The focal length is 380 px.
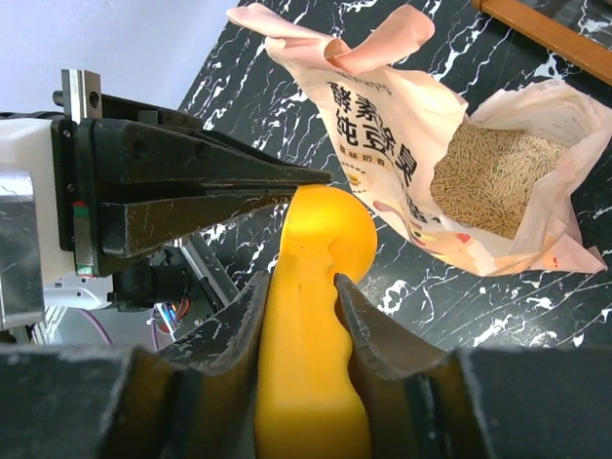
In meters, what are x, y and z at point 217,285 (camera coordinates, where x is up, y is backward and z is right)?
(-0.091, -0.624, -0.144)

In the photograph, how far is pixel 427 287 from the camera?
42.6cm

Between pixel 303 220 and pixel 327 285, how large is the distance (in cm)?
5.7

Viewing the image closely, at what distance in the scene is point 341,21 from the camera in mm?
529

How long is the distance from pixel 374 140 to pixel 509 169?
12.6 centimetres

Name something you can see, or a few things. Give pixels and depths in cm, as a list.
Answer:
- wooden shelf (550, 30): 35.9 cm
- yellow scoop (321, 230): 17.5 cm
- pink paper bag (384, 123): 24.7 cm

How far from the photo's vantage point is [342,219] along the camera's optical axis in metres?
0.183

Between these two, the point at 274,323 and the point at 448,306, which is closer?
the point at 274,323

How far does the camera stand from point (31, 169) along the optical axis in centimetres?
12.7

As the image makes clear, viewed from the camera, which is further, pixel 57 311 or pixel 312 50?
pixel 57 311

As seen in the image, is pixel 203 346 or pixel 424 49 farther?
pixel 424 49

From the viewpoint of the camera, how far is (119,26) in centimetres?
60.9

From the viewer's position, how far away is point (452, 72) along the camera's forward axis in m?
0.433

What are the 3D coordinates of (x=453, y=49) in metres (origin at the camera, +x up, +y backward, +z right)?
(0.207, -0.435, 0.169)

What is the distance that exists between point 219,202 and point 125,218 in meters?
0.048

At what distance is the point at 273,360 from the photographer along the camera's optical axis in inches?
3.31

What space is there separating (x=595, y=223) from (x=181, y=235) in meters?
0.365

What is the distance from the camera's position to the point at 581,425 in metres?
0.030
